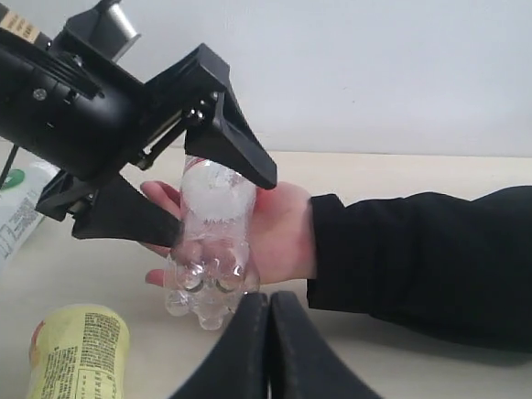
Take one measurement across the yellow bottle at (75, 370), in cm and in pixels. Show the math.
Actual span ≈ 5.5 cm
Edges: (31, 370), (123, 371)
Apparent span = √((123 − 31)² + (371 − 370)²) = 92 px
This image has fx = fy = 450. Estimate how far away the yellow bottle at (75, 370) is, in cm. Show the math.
Distance = focal length × actual span / apparent span = 450 × 5.5 / 92 = 26.9 cm
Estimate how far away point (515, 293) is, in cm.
29.7
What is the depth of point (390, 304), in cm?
31.9
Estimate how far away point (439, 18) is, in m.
0.581
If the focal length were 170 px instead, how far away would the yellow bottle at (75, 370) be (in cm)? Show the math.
Distance = focal length × actual span / apparent span = 170 × 5.5 / 92 = 10.2 cm
